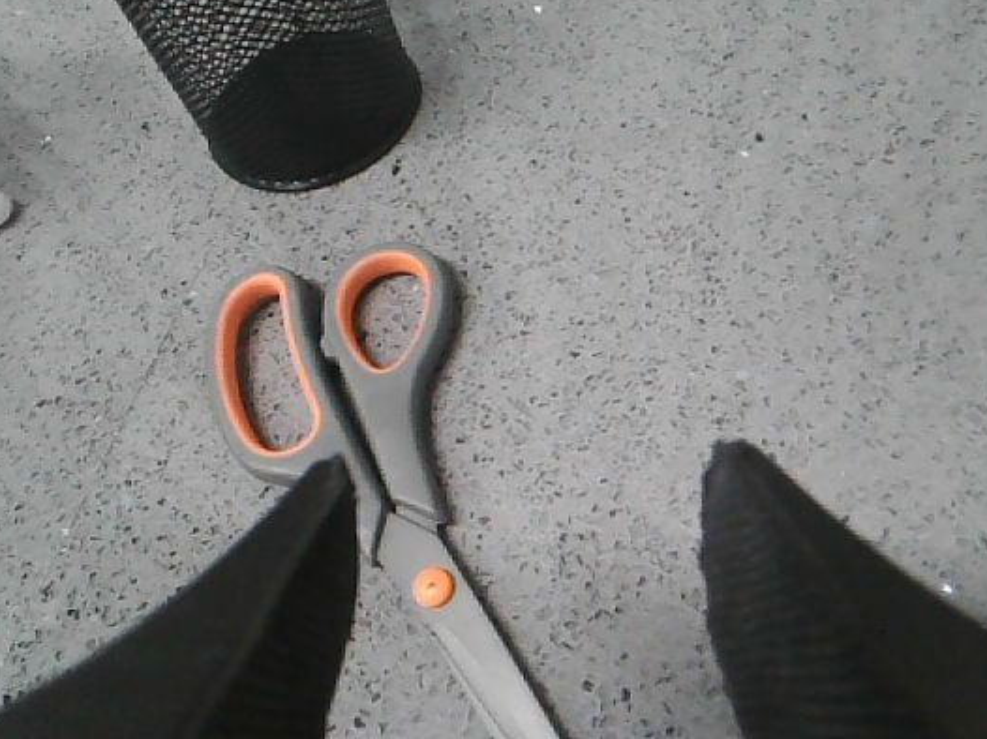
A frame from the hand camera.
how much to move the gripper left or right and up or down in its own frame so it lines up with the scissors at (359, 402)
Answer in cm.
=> left by 5, then down by 6
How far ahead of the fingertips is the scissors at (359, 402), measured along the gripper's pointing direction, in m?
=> 0.13
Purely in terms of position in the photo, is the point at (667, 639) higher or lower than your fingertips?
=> lower
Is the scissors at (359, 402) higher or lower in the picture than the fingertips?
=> higher
